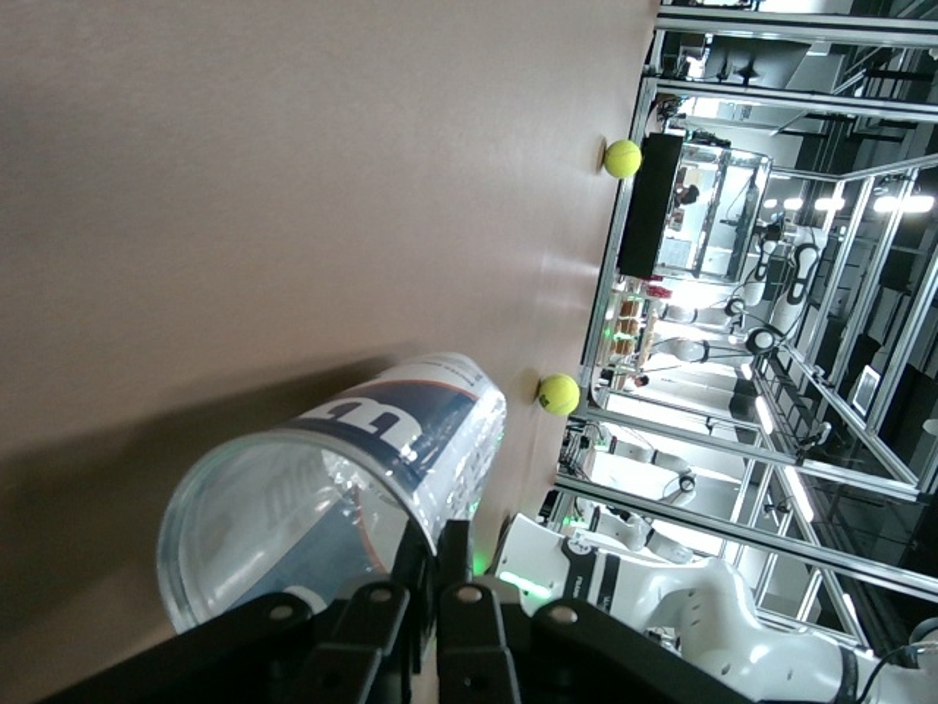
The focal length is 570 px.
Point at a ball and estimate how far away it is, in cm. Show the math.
Pixel: (559, 392)
Edge pixels: (559, 374), (559, 415)
Span in pixels = 415 − 374 = 41 px
Real span ≈ 6.7 cm
Depth = focal length × real span / span in pixels = 570 × 6.7 / 41 = 93.1 cm
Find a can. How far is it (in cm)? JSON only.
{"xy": [301, 506], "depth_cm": 21.4}
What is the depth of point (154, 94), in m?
0.143
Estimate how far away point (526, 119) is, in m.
0.490
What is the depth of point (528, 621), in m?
0.118
